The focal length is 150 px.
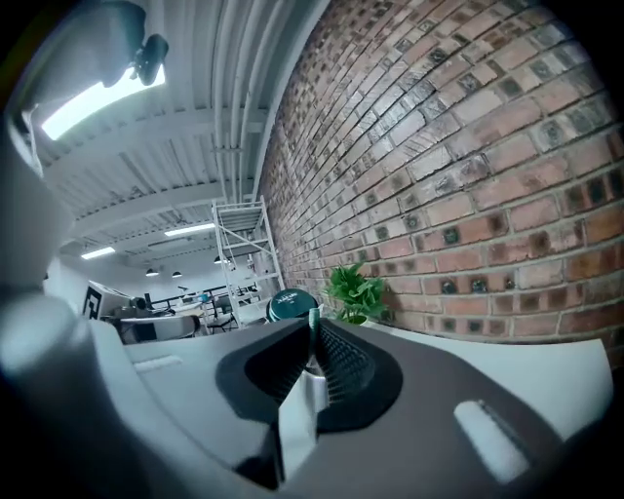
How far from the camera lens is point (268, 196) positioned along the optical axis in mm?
1608

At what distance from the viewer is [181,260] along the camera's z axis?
11.811ft

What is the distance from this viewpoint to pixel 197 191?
2.250 metres

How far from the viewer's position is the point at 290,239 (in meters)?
1.248

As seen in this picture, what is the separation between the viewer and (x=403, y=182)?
352 millimetres

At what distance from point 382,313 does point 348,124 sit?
0.734 m

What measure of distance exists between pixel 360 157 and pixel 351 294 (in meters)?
0.461

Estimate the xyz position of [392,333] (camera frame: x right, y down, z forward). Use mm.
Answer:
(278, 297, 437)

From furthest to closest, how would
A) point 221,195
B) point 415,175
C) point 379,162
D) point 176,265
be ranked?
point 176,265 → point 221,195 → point 379,162 → point 415,175

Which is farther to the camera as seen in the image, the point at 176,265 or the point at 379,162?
the point at 176,265

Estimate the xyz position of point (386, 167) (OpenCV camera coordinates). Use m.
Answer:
(0.221, -0.247, 0.381)

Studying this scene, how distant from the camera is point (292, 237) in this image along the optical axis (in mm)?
1174

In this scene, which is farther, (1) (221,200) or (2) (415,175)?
(1) (221,200)

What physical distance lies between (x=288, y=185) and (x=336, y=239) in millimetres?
649

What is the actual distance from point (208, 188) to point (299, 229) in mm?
2532

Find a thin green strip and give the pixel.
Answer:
(313, 326)

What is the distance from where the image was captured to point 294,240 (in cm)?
115.2

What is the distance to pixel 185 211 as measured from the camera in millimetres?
2837
